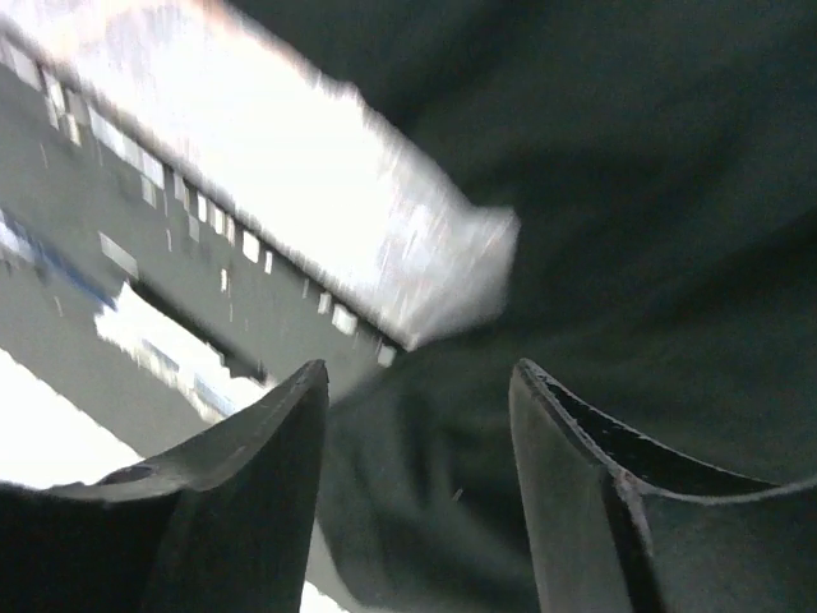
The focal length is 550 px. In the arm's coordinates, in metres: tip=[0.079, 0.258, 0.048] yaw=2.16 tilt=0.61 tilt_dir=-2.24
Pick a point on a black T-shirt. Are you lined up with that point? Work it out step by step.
Black T-shirt: pixel (669, 124)
Spot straight below the gripper: (444, 325)
Offset right in the image ≈ 0.062 m
Offset up in the image ≈ 0.063 m
Image right, in the arm's axes = (cos(yaw), sin(yaw)) = (cos(2.16), sin(2.16)) = (-0.556, 0.831)
Image up, in the arm's axes = (-sin(yaw), cos(yaw)) = (-0.831, -0.556)
Move = offset right × image right + offset up × image up = 0.062 × (-0.556, 0.831) + 0.063 × (-0.831, -0.556) = (-0.087, 0.016) m
Goal = tip + move = (0.079, 0.258) + (-0.087, 0.016) = (-0.008, 0.274) m
Distance to move = √((-0.087)² + 0.016²) = 0.088 m
Lined up (within 0.02 m)? 0.088 ≥ 0.02, so no
